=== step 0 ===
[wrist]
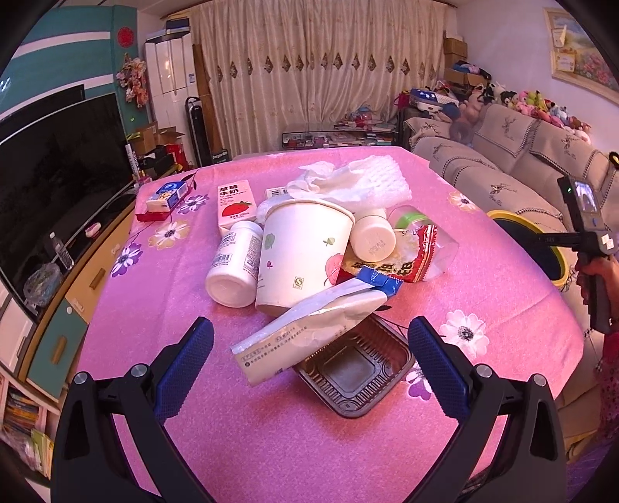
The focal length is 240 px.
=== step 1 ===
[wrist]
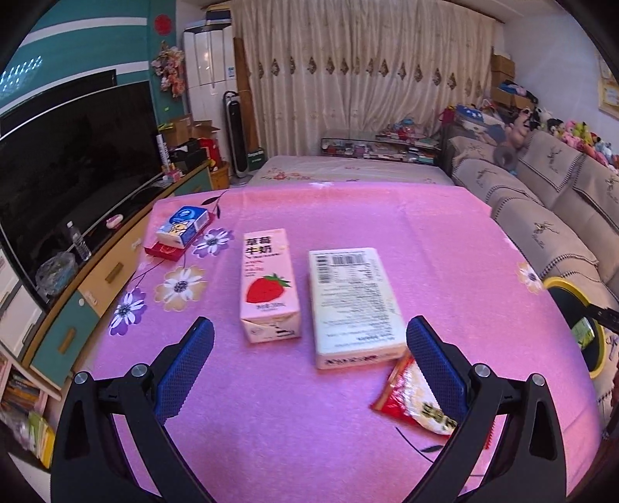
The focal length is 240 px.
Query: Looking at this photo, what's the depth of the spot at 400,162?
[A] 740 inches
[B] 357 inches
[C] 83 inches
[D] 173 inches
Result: [C] 83 inches
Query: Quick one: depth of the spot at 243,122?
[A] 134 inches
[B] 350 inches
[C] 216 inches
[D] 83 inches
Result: [D] 83 inches
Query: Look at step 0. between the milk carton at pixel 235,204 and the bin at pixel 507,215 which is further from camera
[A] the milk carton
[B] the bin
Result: [B] the bin
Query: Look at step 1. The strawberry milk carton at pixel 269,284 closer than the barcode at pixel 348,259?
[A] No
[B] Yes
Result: [B] Yes
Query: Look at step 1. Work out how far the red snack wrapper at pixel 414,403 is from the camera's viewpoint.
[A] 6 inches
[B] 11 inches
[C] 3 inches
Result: [A] 6 inches
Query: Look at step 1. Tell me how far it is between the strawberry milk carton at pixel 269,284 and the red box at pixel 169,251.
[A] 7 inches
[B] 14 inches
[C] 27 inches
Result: [A] 7 inches
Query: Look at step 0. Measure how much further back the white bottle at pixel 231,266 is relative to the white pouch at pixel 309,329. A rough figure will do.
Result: 2 inches
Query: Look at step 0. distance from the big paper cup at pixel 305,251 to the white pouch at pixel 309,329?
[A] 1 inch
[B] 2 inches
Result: [B] 2 inches
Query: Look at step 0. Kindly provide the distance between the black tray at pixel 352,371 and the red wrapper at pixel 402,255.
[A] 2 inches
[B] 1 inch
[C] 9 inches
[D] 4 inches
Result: [D] 4 inches
